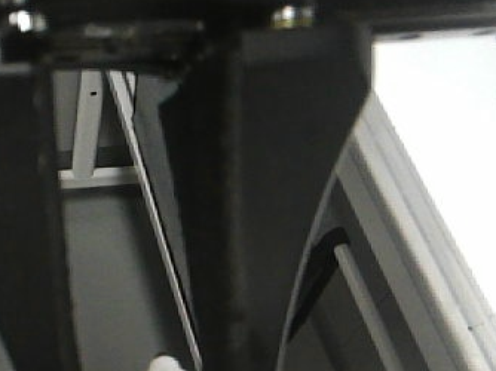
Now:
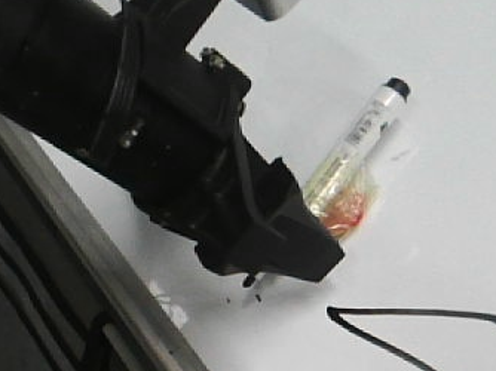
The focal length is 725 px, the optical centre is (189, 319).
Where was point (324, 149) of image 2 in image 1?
out of view
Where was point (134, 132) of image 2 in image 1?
moved
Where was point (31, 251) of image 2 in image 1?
hidden
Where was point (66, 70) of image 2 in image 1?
moved
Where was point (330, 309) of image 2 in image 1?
out of view
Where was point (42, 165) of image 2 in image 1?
hidden
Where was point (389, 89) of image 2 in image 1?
out of view
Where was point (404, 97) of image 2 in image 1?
out of view
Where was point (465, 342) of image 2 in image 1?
out of view
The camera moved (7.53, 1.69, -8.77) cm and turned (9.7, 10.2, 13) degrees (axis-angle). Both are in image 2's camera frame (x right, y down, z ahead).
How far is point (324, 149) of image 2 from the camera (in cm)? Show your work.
In image 1: out of view, so can't triangulate
Depth ≈ 39.8 cm
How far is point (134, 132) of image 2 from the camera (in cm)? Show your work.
In image 1: it moved, so can't triangulate
Depth ≈ 27.3 cm
